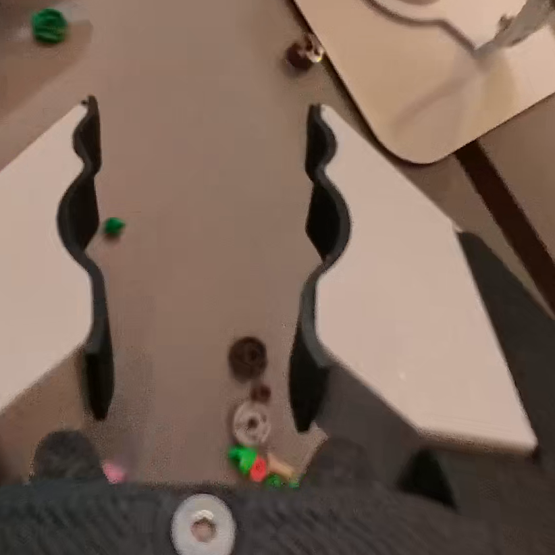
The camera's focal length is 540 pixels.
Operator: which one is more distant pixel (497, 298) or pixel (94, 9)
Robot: Pixel (94, 9)
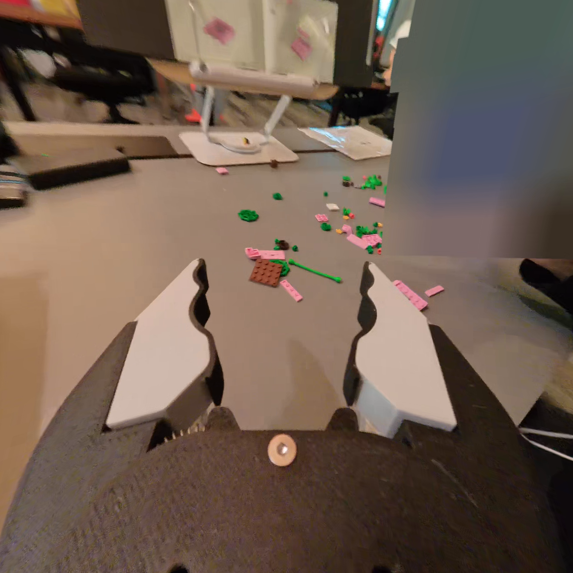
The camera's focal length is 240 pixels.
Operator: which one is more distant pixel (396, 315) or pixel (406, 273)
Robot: Pixel (406, 273)
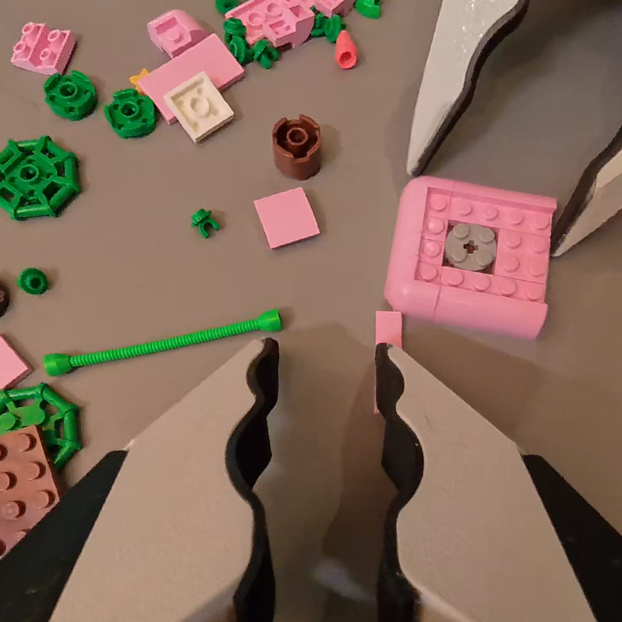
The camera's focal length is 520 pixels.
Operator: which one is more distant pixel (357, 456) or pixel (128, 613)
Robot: Pixel (357, 456)
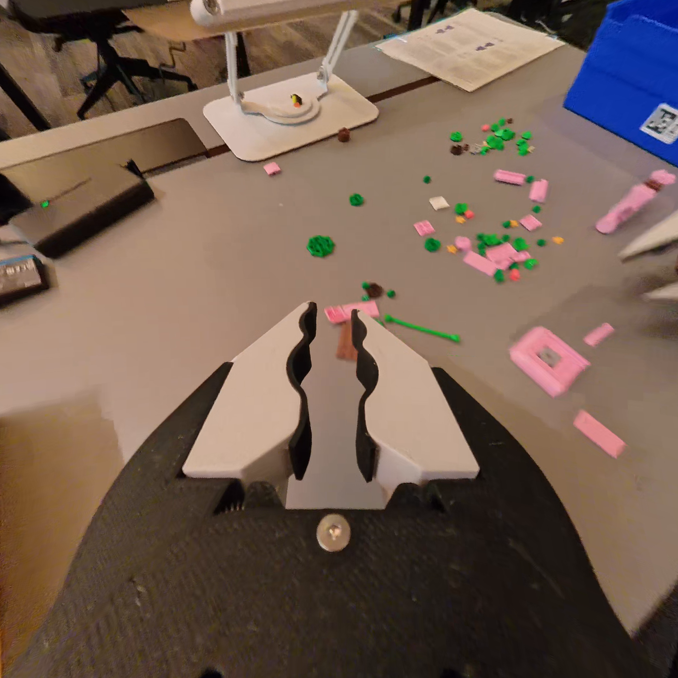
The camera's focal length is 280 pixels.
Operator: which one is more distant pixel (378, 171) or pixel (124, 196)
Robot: Pixel (378, 171)
